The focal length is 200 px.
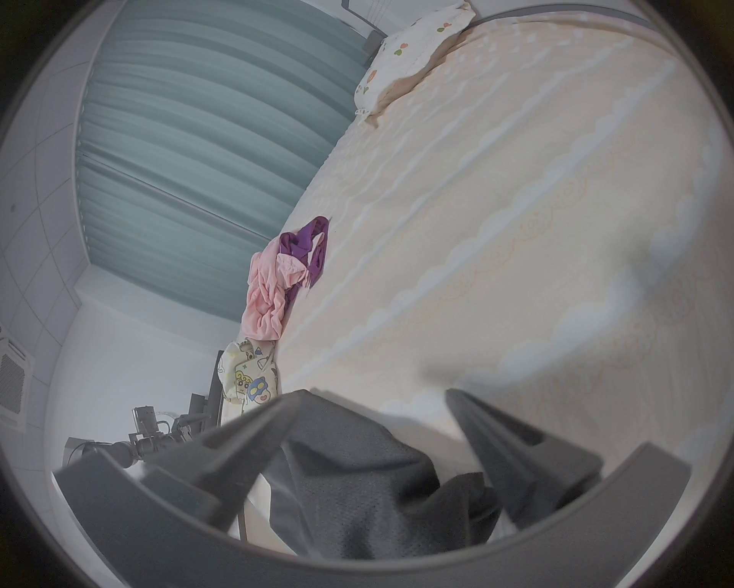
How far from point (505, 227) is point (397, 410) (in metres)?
0.135

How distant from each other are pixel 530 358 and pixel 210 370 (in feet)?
10.470

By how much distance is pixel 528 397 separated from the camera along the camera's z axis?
0.217 feet

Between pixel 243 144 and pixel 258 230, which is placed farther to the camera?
pixel 258 230

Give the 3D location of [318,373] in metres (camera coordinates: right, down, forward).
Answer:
(-0.056, 0.091, 0.218)

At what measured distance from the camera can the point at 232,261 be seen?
5.790 ft

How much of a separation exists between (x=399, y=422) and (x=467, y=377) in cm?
5.5

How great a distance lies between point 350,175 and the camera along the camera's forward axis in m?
0.395

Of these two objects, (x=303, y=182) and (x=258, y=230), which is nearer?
(x=303, y=182)

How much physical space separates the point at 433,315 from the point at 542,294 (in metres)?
0.066

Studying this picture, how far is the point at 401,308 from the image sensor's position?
0.499 ft

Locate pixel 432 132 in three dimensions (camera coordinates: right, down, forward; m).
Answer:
(0.082, -0.202, 0.198)

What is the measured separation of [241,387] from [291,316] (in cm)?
17.1

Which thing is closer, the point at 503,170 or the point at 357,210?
the point at 503,170

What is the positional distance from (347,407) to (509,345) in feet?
0.454

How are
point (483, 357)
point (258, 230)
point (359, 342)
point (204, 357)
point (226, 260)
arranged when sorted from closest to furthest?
point (483, 357) → point (359, 342) → point (258, 230) → point (226, 260) → point (204, 357)

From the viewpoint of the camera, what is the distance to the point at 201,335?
2.124 meters

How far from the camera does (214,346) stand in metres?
2.186

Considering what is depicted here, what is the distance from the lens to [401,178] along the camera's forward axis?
0.216 meters

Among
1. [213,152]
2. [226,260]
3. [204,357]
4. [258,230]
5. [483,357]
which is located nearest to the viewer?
[483,357]

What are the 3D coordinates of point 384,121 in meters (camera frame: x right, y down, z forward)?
(0.042, -0.402, 0.371)

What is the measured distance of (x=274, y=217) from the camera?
1.519 m

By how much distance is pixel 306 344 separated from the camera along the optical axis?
0.272m
